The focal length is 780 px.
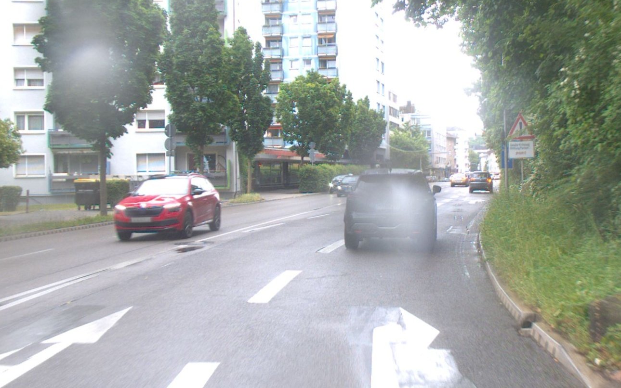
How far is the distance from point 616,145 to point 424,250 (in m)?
5.83

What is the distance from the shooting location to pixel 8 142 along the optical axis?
40331 millimetres

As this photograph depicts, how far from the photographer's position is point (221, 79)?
4272 centimetres

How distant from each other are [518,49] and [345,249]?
555cm

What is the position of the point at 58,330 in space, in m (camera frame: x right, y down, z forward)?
(-2.47, 1.27, 7.82)

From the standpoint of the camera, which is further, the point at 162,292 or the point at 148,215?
the point at 148,215

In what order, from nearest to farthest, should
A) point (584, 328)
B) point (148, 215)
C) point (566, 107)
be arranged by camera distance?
point (584, 328), point (566, 107), point (148, 215)

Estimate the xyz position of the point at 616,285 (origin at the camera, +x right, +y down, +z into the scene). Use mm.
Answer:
(2996, 852, 7483)

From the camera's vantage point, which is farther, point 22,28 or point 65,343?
point 22,28

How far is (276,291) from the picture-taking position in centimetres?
1005

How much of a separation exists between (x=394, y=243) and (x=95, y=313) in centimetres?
716

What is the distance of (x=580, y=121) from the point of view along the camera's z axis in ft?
32.3

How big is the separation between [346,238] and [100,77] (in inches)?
612

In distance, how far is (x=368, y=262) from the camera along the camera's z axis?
14758 millimetres

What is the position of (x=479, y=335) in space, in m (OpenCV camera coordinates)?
(1.61, 1.29, 7.40)

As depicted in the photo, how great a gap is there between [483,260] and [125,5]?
19.4m

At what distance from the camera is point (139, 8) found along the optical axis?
2864 cm

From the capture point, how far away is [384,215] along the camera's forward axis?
14.7 metres

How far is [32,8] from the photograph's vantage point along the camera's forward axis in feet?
171

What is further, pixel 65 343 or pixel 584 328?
pixel 65 343

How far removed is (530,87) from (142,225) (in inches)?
382

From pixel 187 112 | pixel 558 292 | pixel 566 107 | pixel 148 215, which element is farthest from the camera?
pixel 187 112

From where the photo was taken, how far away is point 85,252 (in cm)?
1605
